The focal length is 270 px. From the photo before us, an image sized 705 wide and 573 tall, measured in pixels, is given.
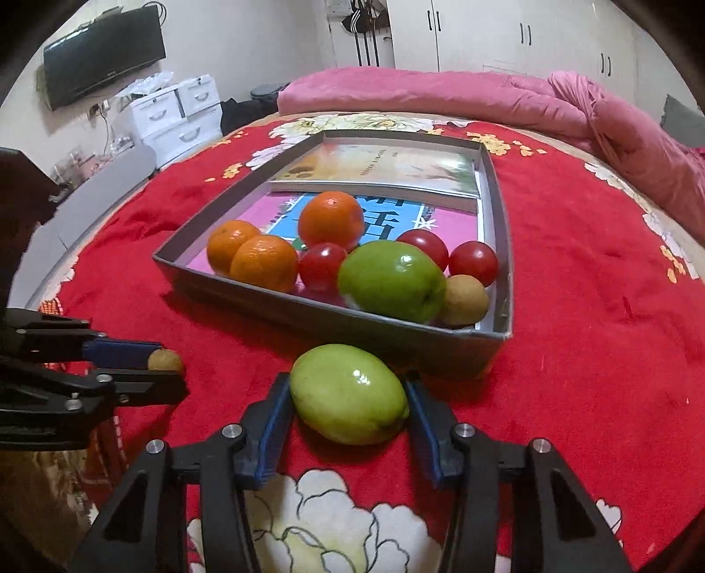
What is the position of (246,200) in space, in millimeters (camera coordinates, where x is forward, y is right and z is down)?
(238, -102, -106)

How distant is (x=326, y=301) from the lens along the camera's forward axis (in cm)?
14.8

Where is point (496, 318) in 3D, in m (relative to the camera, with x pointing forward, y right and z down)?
(0.112, 0.068, 0.004)

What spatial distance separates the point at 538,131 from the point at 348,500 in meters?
0.81

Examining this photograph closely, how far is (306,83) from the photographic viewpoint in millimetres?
625

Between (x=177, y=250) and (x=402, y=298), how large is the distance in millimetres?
178

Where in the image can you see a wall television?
(104, 53)

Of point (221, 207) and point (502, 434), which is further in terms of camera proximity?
point (221, 207)

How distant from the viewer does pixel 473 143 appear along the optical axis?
0.27 m

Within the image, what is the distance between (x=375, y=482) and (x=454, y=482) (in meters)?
0.04

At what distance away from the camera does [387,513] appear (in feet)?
0.27

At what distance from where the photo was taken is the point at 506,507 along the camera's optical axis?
0.237ft

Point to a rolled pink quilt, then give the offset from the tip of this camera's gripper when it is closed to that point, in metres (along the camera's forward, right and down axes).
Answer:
[441,95], offset (0.354, 0.224, -0.561)

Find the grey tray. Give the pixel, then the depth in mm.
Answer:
(309, 318), 122 mm

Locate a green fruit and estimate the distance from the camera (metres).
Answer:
[348, 395], 0.092 metres

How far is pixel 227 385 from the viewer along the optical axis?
12.7 cm

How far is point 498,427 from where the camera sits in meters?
0.10

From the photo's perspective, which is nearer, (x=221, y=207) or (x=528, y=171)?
(x=221, y=207)

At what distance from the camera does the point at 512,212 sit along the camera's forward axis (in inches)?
7.64

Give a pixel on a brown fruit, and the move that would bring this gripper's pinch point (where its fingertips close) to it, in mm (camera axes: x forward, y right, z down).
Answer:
(465,300), offset (-13, 52, -40)

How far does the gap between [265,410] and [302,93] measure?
34.07 inches

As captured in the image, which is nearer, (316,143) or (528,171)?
(528,171)
